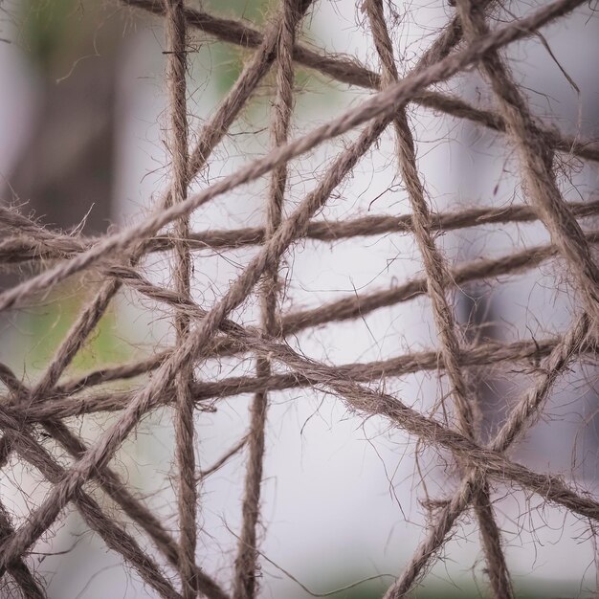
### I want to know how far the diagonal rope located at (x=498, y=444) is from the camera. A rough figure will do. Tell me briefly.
I'd say 241 mm.

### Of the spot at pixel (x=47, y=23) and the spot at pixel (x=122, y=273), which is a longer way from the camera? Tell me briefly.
The spot at pixel (x=47, y=23) is more distant.

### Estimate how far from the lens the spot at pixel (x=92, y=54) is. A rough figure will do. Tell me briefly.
It's about 320 mm away.

